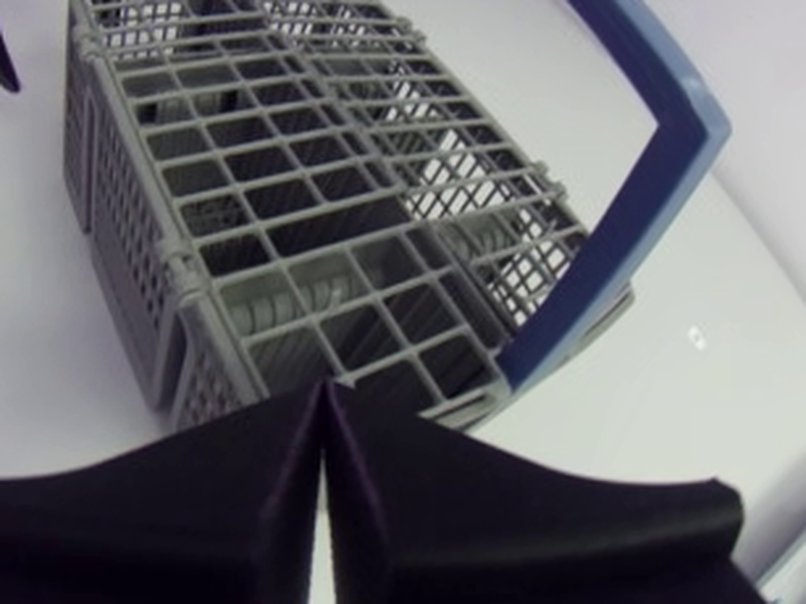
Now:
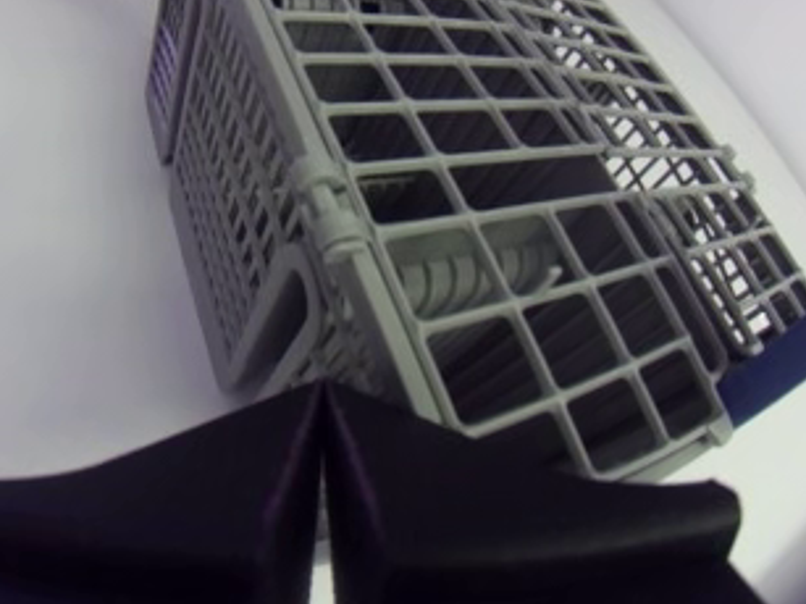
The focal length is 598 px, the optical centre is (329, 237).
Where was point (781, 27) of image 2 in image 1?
[717, 65]
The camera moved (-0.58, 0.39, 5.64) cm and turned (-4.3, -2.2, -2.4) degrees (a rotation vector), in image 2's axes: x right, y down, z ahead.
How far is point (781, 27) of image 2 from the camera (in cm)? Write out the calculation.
Match in image 1: (717, 65)
Lens distortion: too large to triangulate
Estimated depth ≈ 48.5 cm
